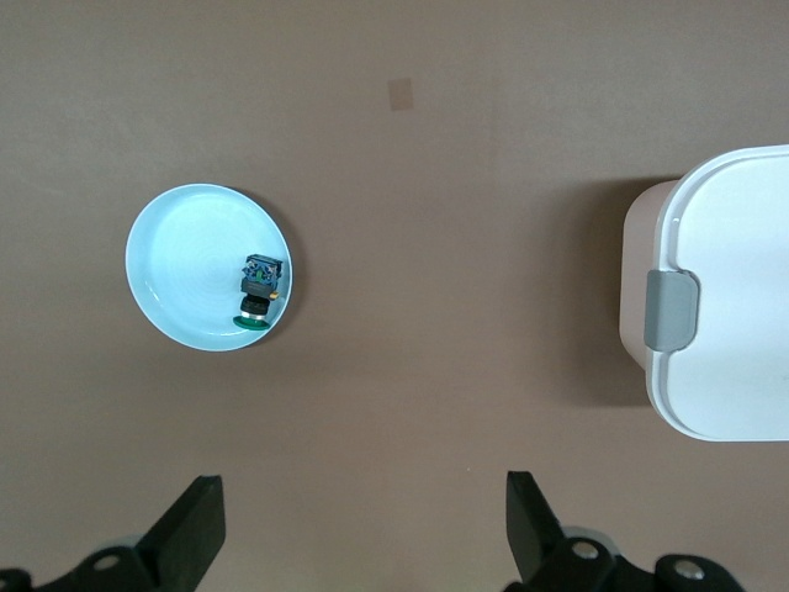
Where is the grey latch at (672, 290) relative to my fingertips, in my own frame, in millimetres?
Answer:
Right 218 mm, up 53 mm and forward 202 mm.
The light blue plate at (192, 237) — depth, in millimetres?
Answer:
527 mm.
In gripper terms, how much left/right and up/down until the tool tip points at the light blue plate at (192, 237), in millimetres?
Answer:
Left 218 mm and up 101 mm.
